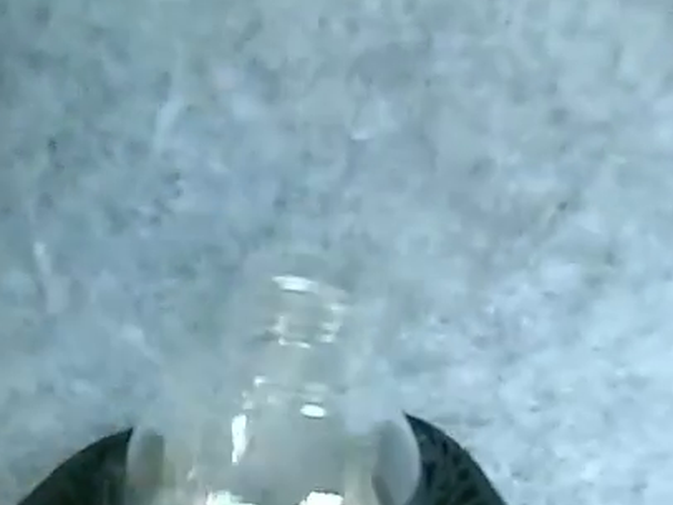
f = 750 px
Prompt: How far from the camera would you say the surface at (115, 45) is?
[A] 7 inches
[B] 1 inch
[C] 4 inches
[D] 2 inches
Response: C

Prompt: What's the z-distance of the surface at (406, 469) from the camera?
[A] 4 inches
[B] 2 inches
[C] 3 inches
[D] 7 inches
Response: A

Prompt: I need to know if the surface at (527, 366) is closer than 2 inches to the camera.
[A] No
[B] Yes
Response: A

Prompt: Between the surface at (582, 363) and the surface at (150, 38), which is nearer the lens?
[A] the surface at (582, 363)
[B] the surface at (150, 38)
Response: B

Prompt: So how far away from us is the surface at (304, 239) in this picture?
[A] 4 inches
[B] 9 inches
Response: A

